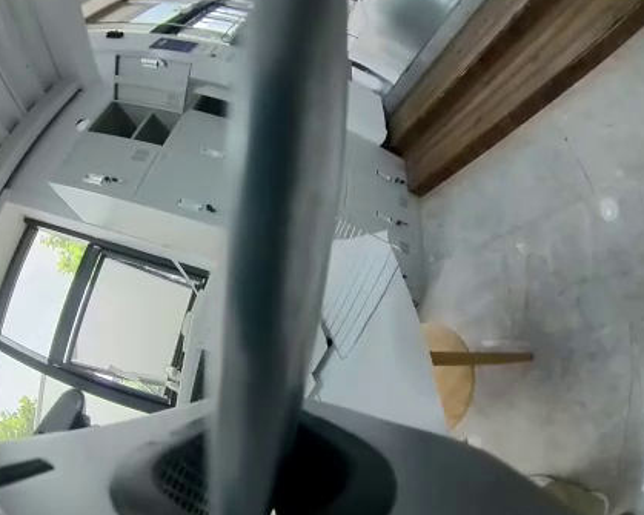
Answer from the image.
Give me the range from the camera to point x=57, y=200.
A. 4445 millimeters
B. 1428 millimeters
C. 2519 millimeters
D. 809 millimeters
D

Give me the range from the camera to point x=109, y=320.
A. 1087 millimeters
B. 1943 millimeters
A

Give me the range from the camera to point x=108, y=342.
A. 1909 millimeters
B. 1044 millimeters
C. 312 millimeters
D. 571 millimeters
B

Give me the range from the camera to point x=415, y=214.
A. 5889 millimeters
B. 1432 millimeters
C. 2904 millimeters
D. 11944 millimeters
B

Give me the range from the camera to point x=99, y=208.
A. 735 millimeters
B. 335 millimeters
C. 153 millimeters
A

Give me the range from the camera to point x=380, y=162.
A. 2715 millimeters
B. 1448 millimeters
B

